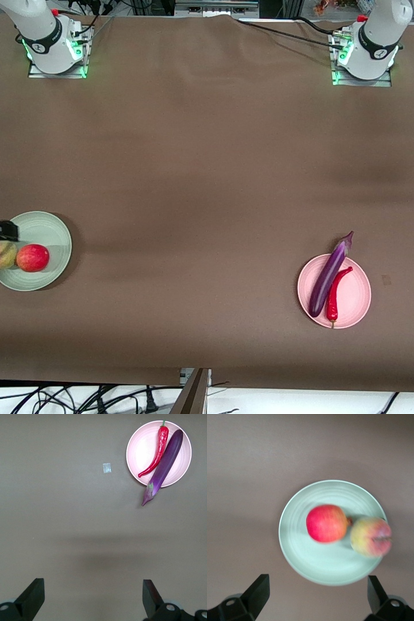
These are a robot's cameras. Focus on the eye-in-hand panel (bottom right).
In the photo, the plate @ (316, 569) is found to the left of the gripper.
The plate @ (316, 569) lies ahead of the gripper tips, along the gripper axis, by 20.6 cm.
